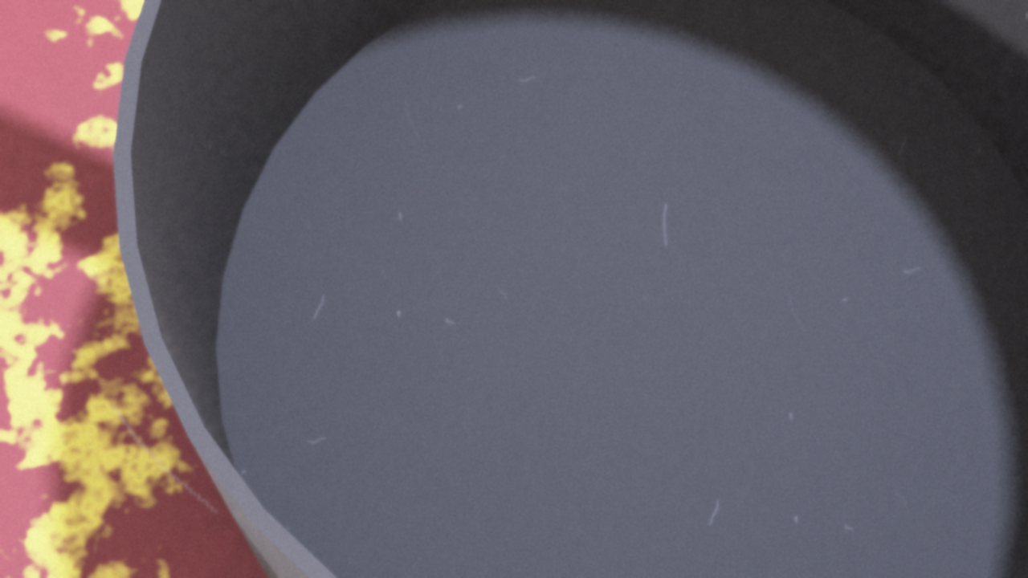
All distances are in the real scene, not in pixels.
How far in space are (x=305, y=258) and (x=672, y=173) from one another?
0.085 metres

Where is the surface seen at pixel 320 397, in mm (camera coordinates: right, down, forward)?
(-42, 24, 465)

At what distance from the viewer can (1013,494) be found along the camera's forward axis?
46.2cm

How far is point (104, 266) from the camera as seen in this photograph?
0.477m

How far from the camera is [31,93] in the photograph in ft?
1.609

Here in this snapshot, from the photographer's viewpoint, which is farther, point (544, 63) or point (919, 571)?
point (544, 63)

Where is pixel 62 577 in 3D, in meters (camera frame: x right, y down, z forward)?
(-0.096, 0.061, 0.454)

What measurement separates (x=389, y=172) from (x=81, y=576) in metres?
0.112

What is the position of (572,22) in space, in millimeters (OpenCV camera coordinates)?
(14, -62, 496)

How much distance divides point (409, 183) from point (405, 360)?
4.2 cm

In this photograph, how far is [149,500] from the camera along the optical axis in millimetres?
460

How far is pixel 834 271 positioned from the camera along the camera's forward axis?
478 millimetres

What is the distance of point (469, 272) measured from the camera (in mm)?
475

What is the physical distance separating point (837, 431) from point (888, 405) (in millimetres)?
13

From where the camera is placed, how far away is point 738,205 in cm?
48.2

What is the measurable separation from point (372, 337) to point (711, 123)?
0.303ft

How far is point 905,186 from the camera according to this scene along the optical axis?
485mm

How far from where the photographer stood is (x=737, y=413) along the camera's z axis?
0.466 m

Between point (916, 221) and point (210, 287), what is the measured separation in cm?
15.8
